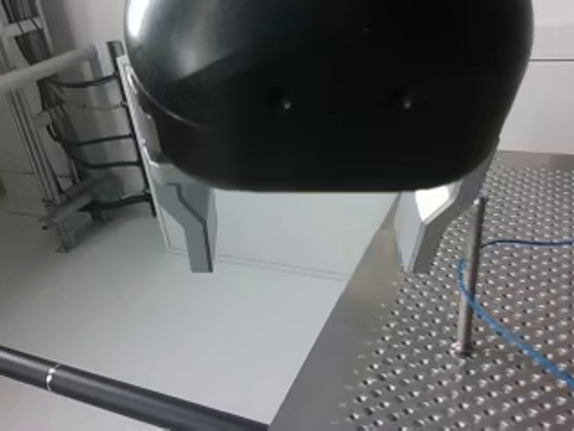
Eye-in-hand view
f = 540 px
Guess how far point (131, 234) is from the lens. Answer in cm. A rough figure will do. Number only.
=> 217
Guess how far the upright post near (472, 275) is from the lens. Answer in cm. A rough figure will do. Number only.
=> 46
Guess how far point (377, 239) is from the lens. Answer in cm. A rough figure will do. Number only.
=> 69
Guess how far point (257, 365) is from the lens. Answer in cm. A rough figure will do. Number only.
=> 147
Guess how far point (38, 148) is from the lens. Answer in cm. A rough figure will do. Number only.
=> 197
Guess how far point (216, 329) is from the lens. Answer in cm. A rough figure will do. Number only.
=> 162
